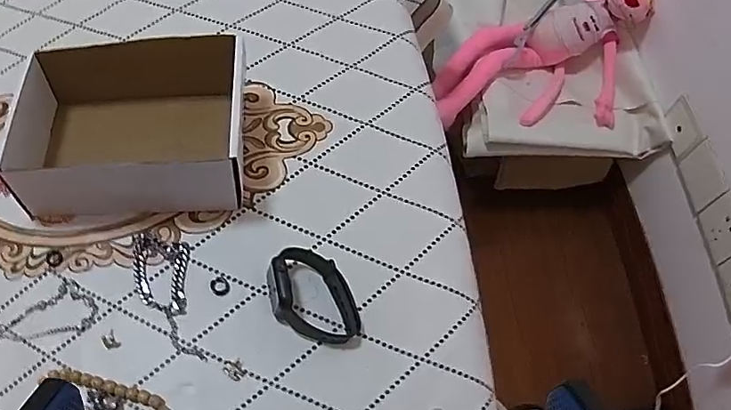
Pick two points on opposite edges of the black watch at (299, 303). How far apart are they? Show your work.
True span ≈ 5.5 cm
Edges: (275, 316), (345, 281)
Apparent span = √((345 - 275)² + (316 - 281)²) = 78 px
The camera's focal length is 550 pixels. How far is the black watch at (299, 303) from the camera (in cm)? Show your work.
Distance from the camera = focal length · true span / apparent span = 550 · 5.5 / 78 = 38.8 cm
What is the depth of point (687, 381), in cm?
72.8
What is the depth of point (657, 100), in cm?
76.1
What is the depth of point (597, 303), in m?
0.872
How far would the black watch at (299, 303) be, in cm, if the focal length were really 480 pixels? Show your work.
Distance from the camera = focal length · true span / apparent span = 480 · 5.5 / 78 = 33.8 cm
